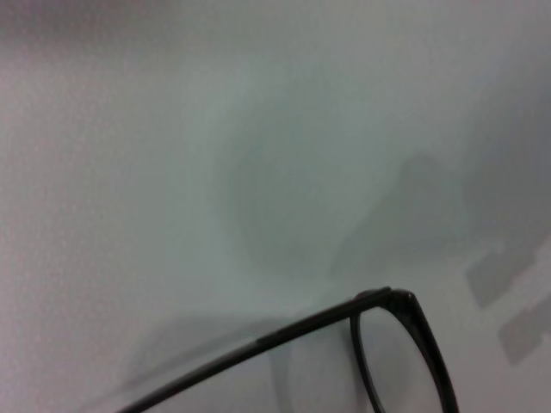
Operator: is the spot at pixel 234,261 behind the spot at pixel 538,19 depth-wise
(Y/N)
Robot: N
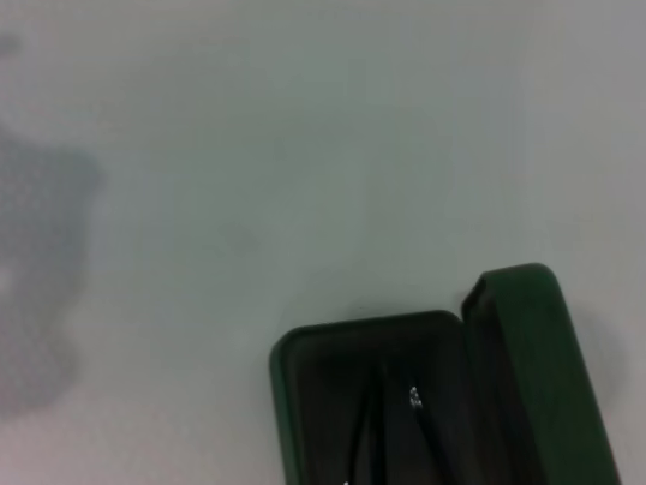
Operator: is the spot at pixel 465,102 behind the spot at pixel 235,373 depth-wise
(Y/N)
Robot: Y
